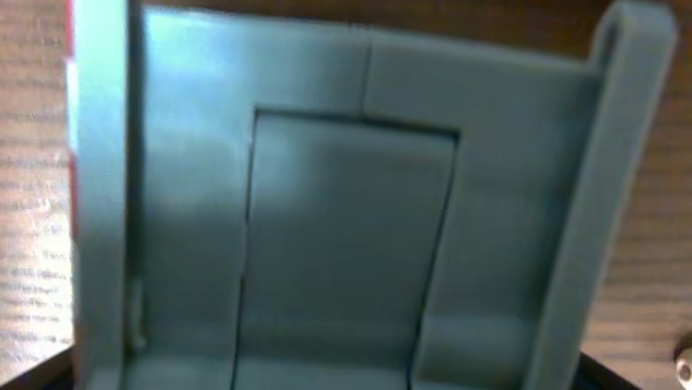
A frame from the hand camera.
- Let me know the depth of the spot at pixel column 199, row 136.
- 4.6 centimeters
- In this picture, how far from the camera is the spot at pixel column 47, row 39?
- 9.4 centimeters
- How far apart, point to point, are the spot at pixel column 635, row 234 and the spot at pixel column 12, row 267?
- 14.3 centimeters
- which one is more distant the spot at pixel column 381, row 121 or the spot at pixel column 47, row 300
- the spot at pixel column 47, row 300
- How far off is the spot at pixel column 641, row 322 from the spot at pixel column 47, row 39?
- 14.9 centimeters
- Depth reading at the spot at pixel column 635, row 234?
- 11.5 centimeters
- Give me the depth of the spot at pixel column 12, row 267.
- 10.8 centimeters
